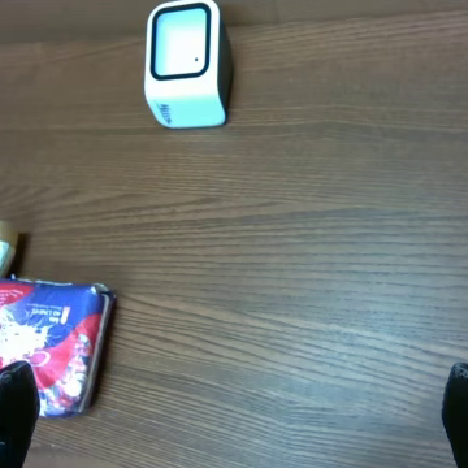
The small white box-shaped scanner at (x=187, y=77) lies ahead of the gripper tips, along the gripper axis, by 16.6 in.
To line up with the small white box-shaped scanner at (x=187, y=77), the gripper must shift left.
